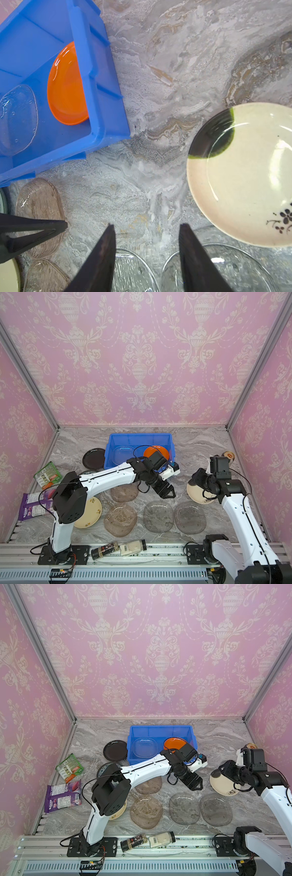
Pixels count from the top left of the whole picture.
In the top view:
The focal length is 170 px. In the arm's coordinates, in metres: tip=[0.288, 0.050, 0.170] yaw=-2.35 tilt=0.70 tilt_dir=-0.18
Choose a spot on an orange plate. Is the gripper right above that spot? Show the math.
Orange plate: pixel (67, 86)
Going straight down, the gripper lands at: (192, 188)
Gap right in the picture ≈ -0.236 m
Gap up in the picture ≈ 0.166 m
Picture right, in the arm's axes = (cos(yaw), sin(yaw)) = (cos(-2.35), sin(-2.35)) = (-0.703, -0.711)
Picture up, in the arm's axes = (-sin(yaw), cos(yaw)) = (0.711, -0.703)
Move = gap right × picture right + gap up × picture up = -0.236 × (-0.703, -0.711) + 0.166 × (0.711, -0.703) = (0.284, 0.051) m
New position = tip + move = (0.288, 0.050) + (0.284, 0.051) = (0.572, 0.101) m
Length of the move = √(0.284² + 0.051²) = 0.289 m
Lined up (within 0.02 m)? 0.289 ≥ 0.02, so no
